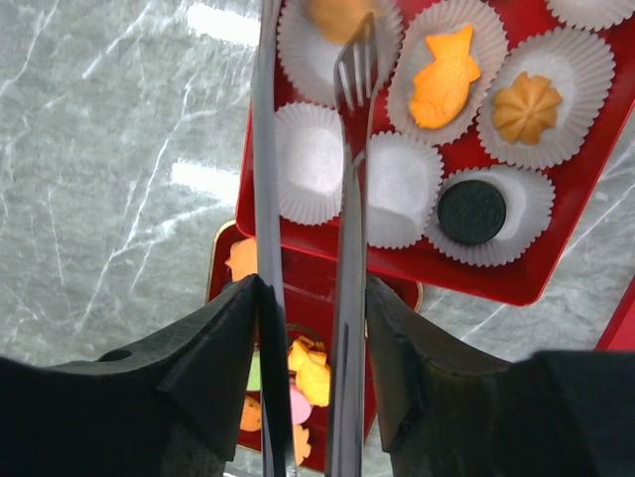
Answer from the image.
(1) What lateral offset do the fingertips have to make up to be aligned with the tray at (519, 282)? Round it. Use a full sentence.
Solution: The TCP must translate sideways to align with the tray at (519, 282), by 13 cm to the right.
(2) Can you tell me the distance from the gripper's fingers to the orange flower cookie at (526, 111)? Round it. Use a full sentence.
Solution: The Euclidean distance from the gripper fingertips to the orange flower cookie at (526, 111) is 19 cm.
(3) Would you say the fish at (442, 84) is left or right of the gripper? Use a full sentence.
Solution: To bring the tool in line with the fish at (442, 84), nudge it right.
(4) Compute the distance along the gripper's forward axis from the finger tips to the fish at (442, 84). Round it. Use a full sentence.
Solution: Along the tool axis, the fish at (442, 84) sits beyond the tool tip by 15 cm.
(5) How far must you still advance to be level with the pink cookie at (301, 407)? Round it. Use a full sentence.
Solution: The fingertips would come level with the pink cookie at (301, 407) after a forward move of 3 cm.
(6) Tell me how much farther the gripper must advance to line up with the tray at (519, 282). Round it. Use a full sentence.
Solution: Depth-wise, along the approach, the tray at (519, 282) lies in front of the fingers by 6 cm.
